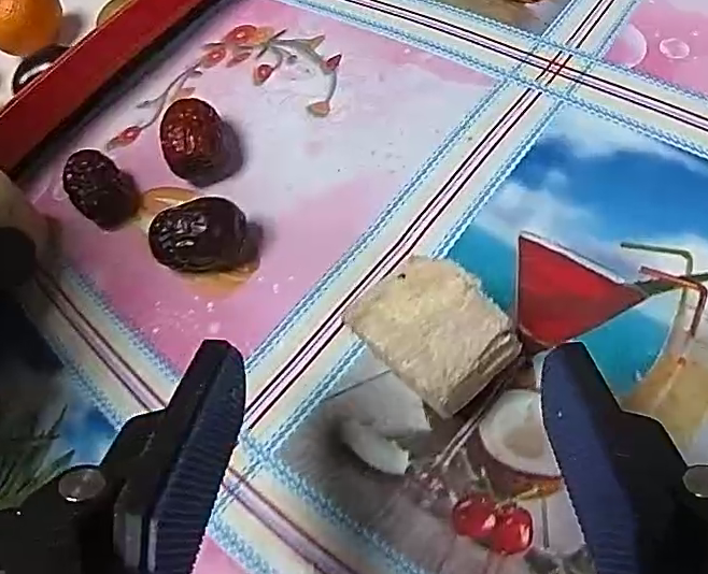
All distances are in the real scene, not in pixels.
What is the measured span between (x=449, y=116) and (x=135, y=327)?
109 millimetres

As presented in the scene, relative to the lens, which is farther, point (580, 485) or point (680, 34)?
point (680, 34)

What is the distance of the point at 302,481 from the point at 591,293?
0.260 ft

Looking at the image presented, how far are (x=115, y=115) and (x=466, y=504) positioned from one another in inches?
7.19

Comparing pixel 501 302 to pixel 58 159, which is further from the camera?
pixel 58 159

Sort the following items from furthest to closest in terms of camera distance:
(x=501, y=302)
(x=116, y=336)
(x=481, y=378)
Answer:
(x=116, y=336) > (x=501, y=302) > (x=481, y=378)

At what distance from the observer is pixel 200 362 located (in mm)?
110

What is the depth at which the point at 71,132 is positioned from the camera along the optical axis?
23.1 centimetres

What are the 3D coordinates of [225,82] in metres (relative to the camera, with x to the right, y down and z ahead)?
(-0.046, -0.071, 0.223)

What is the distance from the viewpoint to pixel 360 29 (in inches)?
8.66

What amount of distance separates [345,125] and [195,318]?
74 mm

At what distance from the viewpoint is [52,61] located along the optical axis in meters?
0.22

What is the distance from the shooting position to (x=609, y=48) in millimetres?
188

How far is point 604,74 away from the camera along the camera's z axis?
0.18 m

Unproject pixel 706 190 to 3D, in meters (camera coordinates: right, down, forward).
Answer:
(0.092, -0.023, 0.155)

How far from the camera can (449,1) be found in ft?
0.72

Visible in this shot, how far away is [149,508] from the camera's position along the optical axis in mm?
76

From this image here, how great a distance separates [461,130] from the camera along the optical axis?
0.608 ft

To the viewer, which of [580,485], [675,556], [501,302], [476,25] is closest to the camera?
[675,556]

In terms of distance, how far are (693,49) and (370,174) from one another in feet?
0.36

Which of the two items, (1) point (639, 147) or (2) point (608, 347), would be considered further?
(1) point (639, 147)

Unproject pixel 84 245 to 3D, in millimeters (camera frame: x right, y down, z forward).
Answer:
(-85, -11, 197)

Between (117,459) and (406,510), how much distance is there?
0.07 m
